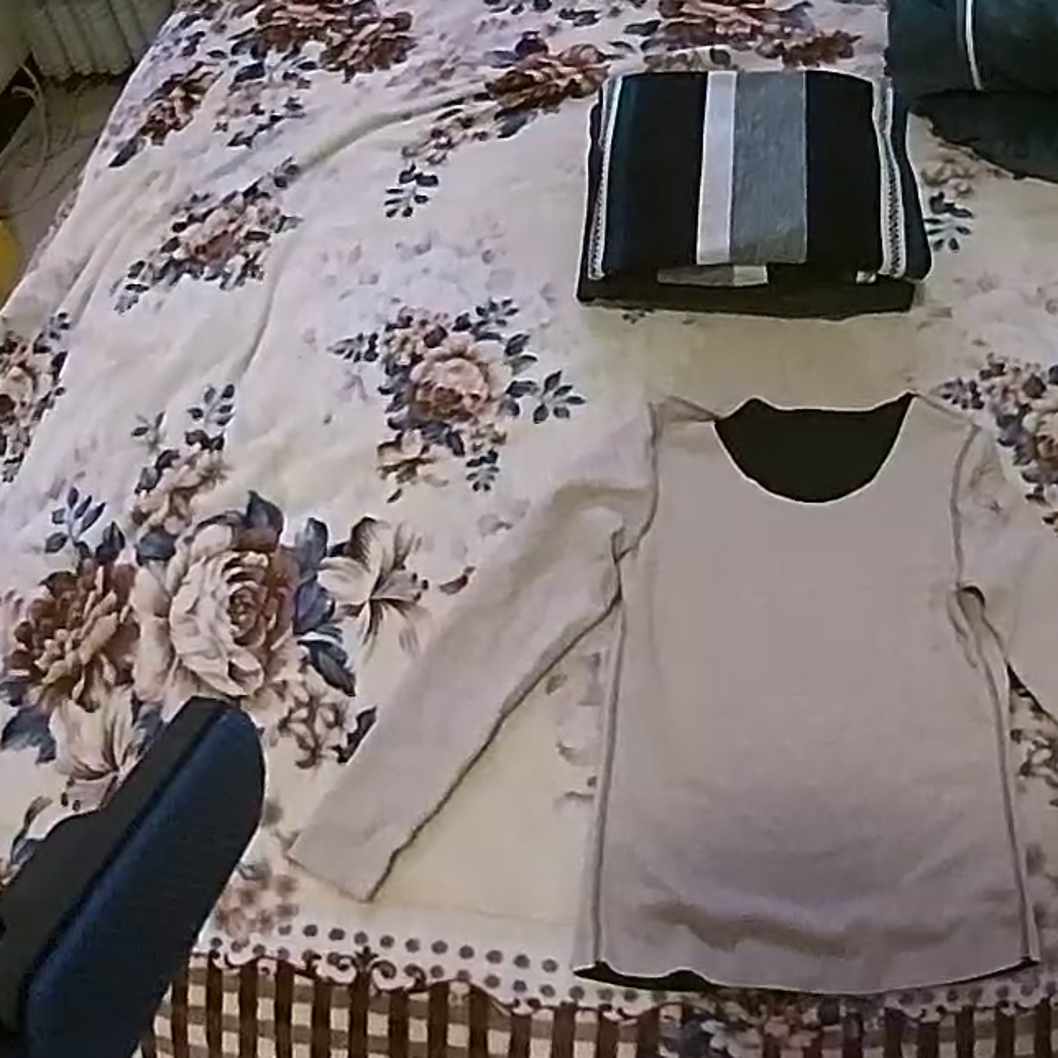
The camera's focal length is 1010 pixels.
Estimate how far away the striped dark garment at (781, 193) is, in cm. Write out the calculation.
Actual size ≈ 30.6 cm
Endpoints: (588, 193), (917, 193)
Size in pixels = 917 − 588 = 329 px
Distance = focal length × actual size / size in pixels = 1010 × 30.6 / 329 = 93.9 cm
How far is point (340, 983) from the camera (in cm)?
59.9
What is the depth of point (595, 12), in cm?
124.5
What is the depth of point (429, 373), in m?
0.920
